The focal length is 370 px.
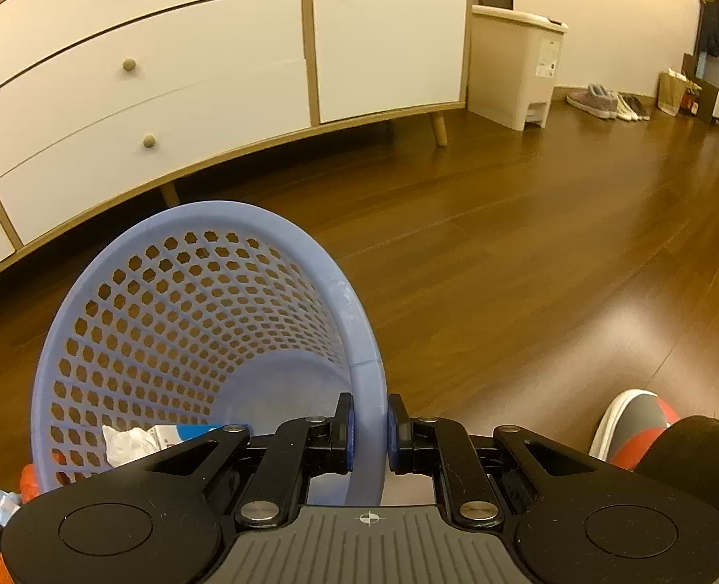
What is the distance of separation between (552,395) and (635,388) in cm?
15.2

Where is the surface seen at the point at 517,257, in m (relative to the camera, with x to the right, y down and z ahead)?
(0.294, -0.066, 0.642)

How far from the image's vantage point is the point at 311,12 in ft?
1.831

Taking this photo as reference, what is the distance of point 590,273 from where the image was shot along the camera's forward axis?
2.001 feet

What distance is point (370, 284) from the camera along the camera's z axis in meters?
0.595

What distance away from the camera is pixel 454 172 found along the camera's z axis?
0.901 metres

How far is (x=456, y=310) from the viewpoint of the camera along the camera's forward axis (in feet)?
1.791

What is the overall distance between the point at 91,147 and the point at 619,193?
1321 mm

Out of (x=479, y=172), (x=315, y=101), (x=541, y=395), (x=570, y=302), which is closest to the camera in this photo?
(x=541, y=395)

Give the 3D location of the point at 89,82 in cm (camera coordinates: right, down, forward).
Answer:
(-45.3, -36.5, 42.4)

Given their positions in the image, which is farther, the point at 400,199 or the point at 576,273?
the point at 400,199

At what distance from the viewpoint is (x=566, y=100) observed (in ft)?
5.243

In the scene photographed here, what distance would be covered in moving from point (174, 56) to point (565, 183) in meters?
1.001

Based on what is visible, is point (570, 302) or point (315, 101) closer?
point (570, 302)

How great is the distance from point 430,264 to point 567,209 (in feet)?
1.463

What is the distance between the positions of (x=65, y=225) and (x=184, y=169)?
26.8cm

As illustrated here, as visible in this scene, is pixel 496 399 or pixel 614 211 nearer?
pixel 496 399

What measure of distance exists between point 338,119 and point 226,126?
0.240 meters

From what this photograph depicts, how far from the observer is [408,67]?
28.96 inches

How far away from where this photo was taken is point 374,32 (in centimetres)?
64.0

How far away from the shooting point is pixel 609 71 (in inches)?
65.03

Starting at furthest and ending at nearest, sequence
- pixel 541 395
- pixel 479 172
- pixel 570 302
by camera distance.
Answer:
pixel 479 172 > pixel 570 302 > pixel 541 395

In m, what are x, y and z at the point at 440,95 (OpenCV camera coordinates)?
(0.208, -0.502, 0.833)
